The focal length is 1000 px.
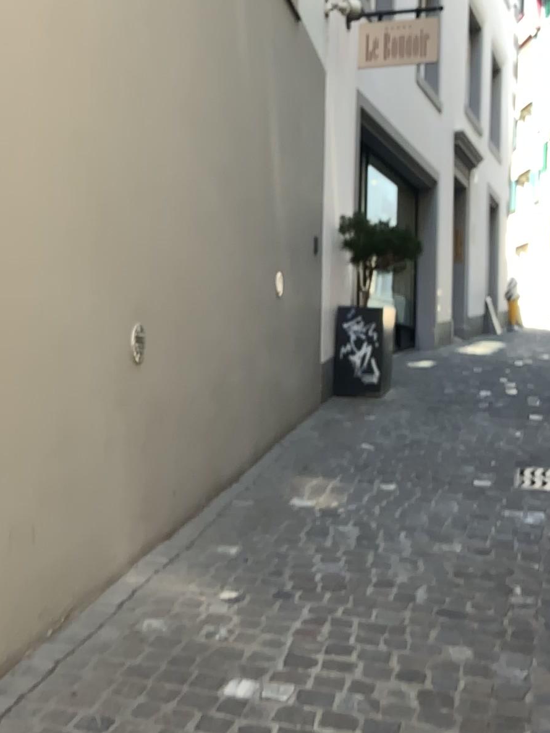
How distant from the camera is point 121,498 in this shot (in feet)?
12.1

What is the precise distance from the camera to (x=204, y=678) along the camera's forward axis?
283 centimetres

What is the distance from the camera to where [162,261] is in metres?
4.13

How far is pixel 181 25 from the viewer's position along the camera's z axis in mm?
4307

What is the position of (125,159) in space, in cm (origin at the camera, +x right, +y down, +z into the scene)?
(-55, -76, 364)

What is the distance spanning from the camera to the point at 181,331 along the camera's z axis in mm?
4433

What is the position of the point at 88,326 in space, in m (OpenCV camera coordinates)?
(-0.63, -0.14, 3.35)

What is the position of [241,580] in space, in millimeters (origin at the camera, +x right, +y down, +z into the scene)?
(-122, 780, 3658)

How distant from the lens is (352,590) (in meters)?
3.58

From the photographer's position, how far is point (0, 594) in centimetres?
282

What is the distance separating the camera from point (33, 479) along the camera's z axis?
299cm

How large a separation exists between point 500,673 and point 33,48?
2.26m

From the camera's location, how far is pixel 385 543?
163 inches
